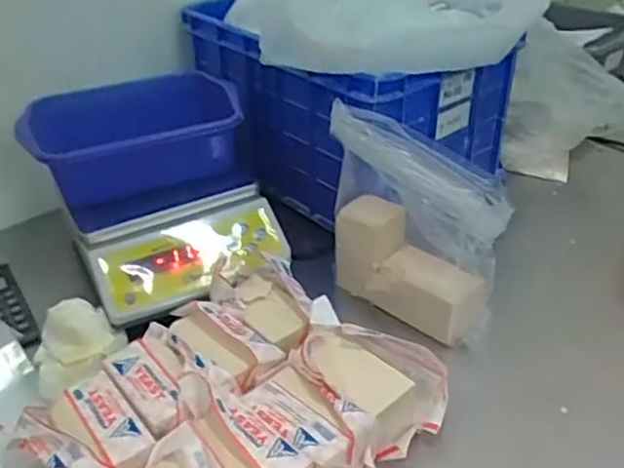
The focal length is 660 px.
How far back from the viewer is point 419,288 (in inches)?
31.16

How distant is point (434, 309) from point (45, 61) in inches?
48.93

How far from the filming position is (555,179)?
3.856 ft

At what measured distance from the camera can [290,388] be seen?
2.169 feet

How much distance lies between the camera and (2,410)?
76.0 cm

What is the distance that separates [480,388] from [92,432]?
433mm

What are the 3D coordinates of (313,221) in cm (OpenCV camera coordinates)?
(0.2, -1.9, 103.5)

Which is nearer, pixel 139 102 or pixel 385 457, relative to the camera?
pixel 385 457

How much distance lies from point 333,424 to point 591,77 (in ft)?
2.450

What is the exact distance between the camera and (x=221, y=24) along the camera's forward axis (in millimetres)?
1050

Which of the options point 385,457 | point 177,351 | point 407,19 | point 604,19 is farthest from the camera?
point 604,19

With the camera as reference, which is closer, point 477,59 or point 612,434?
point 612,434

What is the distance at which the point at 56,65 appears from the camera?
1.594 meters

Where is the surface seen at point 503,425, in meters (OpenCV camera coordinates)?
(0.221, 0.221, 0.758)

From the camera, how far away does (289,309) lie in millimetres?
774

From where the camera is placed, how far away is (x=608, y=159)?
46.45 inches

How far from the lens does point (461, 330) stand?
781 millimetres

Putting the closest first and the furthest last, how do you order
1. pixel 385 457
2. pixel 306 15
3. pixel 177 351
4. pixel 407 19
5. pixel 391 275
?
pixel 385 457 < pixel 177 351 < pixel 391 275 < pixel 407 19 < pixel 306 15

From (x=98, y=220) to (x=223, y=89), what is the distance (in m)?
0.264

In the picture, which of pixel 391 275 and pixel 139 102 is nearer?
pixel 391 275

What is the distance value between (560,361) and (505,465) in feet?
0.584

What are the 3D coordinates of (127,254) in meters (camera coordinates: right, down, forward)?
(-0.239, 0.027, 0.850)

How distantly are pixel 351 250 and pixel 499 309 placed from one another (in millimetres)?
194
